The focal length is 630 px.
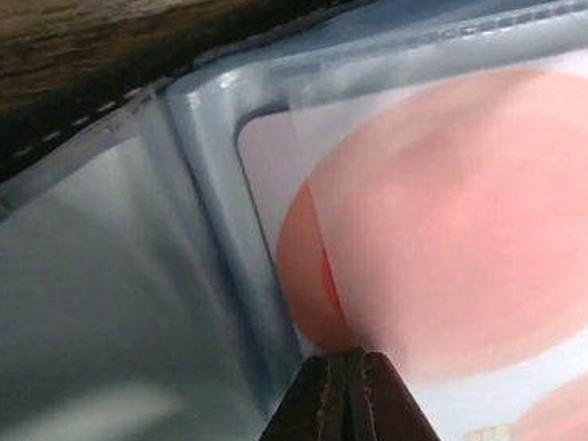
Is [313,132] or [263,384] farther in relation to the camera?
[263,384]

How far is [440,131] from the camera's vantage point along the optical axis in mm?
70

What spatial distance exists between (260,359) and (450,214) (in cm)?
3.3

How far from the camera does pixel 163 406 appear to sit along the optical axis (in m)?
0.09

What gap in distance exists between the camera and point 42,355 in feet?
0.24

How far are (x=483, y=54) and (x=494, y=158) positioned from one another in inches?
0.55

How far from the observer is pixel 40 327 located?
0.07 m

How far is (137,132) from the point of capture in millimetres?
67

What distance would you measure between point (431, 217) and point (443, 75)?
0.063ft

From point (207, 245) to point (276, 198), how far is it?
0.01m

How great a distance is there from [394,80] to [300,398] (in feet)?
0.13

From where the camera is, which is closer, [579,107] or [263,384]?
[579,107]

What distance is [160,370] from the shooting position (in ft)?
0.27

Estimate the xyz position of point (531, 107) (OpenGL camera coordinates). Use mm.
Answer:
(28, 13, -70)

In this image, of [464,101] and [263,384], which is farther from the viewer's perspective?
[263,384]

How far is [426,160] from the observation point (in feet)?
0.24

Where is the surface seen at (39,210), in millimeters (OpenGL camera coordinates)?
(-26, 1, -65)

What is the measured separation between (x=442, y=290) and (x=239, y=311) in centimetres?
2.8

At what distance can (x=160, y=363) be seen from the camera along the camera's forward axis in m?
0.08

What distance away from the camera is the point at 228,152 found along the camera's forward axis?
0.07m

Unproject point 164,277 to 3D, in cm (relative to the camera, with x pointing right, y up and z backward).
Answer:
(-1.5, -0.7, -7.5)
